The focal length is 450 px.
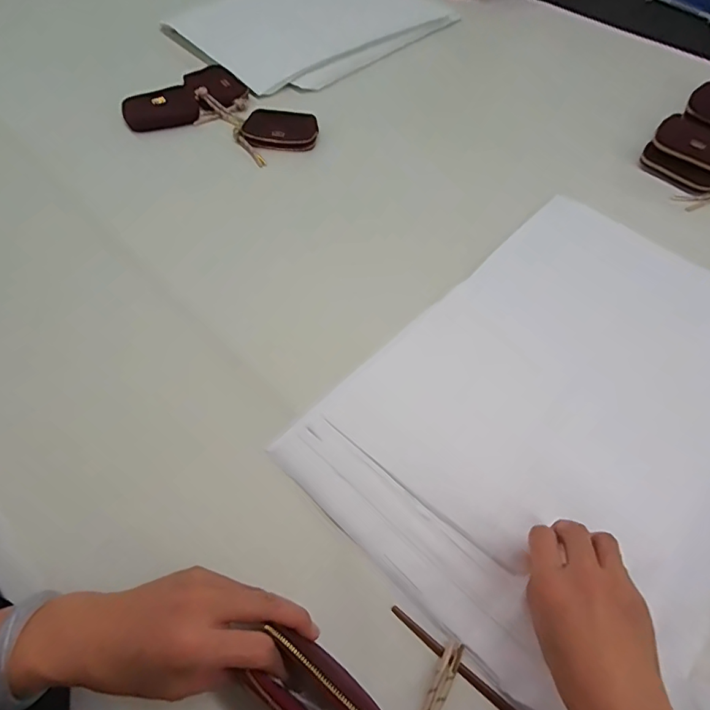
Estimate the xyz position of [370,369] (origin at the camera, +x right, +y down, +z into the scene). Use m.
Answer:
(0.016, 0.015, 0.479)

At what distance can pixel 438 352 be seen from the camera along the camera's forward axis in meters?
0.522

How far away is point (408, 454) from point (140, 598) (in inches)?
9.92

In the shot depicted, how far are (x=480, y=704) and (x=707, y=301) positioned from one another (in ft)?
1.775

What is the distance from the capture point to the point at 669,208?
67.9 cm

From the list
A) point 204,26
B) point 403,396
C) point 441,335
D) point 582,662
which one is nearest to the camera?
point 582,662

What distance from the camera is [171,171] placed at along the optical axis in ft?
2.676

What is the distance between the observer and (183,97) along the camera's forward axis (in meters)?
0.731

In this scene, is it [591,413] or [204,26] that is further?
[204,26]

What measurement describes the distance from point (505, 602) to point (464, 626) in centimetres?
3.9

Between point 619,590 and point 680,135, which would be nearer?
point 619,590

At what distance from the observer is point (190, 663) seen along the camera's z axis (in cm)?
26.7

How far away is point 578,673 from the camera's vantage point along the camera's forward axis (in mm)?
278

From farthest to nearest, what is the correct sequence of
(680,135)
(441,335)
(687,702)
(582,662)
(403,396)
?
(680,135)
(441,335)
(403,396)
(687,702)
(582,662)

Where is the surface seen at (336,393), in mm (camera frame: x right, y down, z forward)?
(-19, 39, 459)

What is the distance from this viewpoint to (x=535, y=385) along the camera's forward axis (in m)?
0.529

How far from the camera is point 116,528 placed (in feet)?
1.718

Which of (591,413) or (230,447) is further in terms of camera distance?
(230,447)

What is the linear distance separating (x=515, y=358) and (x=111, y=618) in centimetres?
46.5

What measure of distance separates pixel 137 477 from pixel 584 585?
475mm

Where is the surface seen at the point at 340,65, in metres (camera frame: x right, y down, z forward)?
(-0.027, -0.541, 0.836)

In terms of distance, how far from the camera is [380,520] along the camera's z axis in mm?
410

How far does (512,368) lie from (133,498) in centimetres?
47.9
